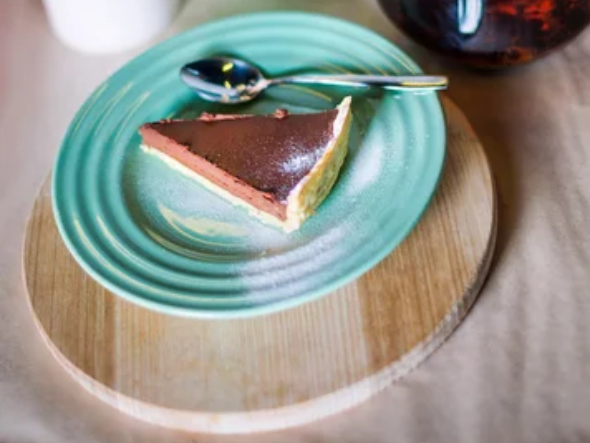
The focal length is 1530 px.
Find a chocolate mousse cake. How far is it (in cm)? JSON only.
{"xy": [259, 158], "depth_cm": 77.5}
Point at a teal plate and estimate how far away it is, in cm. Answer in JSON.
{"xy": [212, 234], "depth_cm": 76.8}
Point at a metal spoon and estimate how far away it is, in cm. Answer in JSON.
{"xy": [252, 80], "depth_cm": 83.7}
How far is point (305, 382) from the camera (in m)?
0.724
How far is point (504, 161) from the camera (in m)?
0.820
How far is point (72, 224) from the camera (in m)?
0.765
